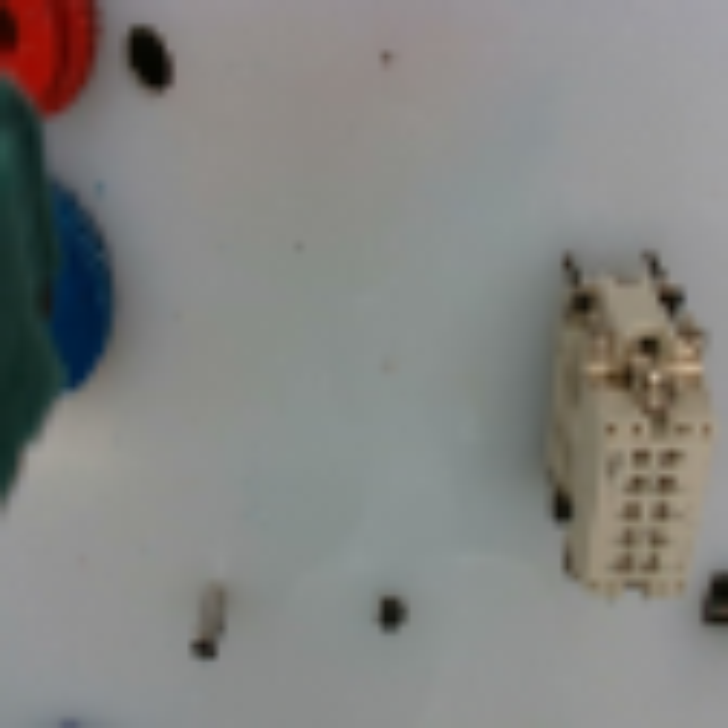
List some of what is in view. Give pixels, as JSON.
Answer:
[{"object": "beige toothed block", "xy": [628, 420]}]

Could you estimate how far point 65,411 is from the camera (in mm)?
349
